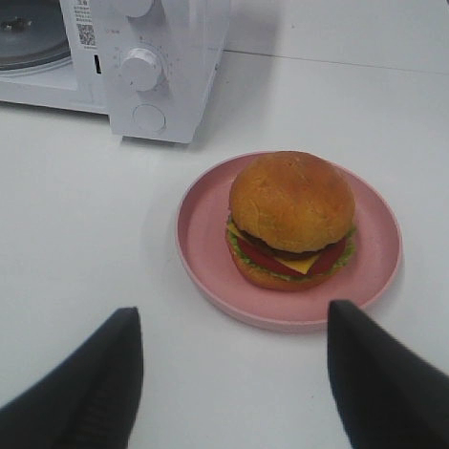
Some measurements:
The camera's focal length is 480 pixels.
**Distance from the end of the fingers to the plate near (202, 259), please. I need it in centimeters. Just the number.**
31.8

